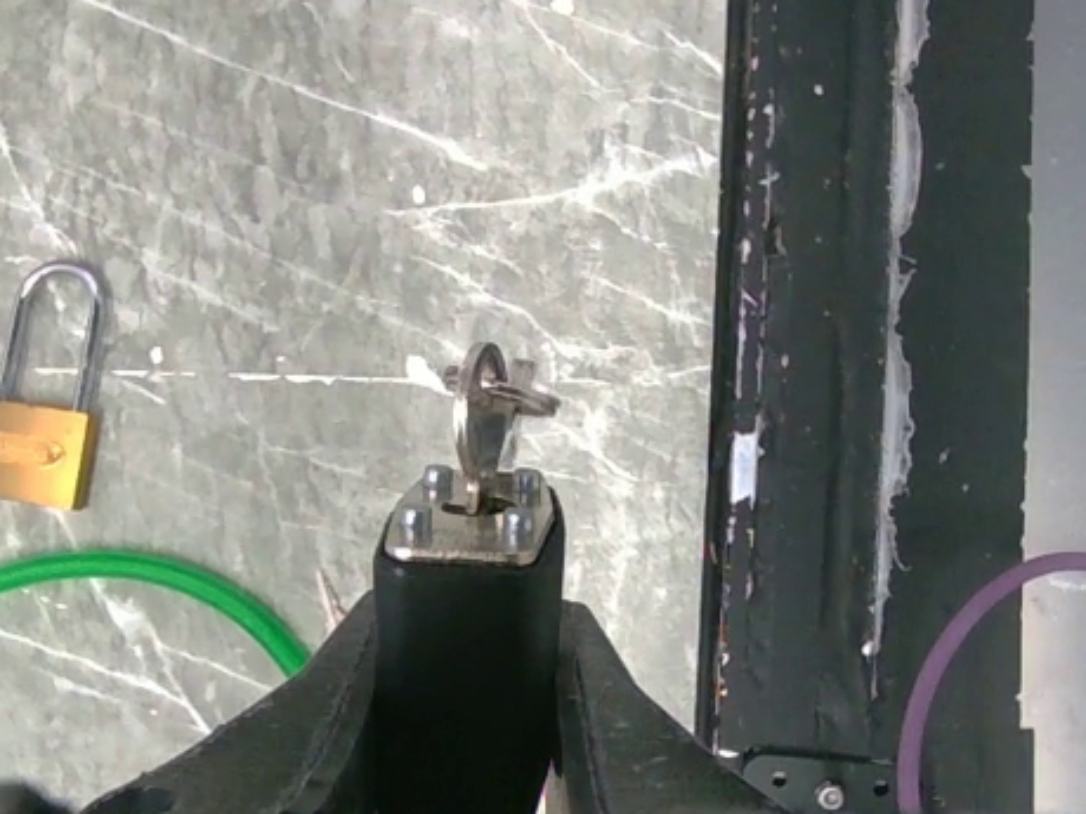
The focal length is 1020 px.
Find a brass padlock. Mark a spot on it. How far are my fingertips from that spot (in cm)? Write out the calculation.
Where the fingertips would meet: pixel (486, 619), depth ≈ 14.9 cm
Brass padlock: pixel (34, 440), depth ≈ 46.6 cm
Forward = object depth - fingertip depth = 46.6 - 14.9 = 31.7 cm
Right of the fingertips ≈ -22.1 cm
Down from the fingertips ≈ -4.5 cm
Straight-line distance = √(forward² + right² + down²) = √(31.7² + (-22.1)² + (-4.5)²) = 38.9 cm
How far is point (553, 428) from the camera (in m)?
0.45
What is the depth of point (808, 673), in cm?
42.3
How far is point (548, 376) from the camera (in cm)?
44.7
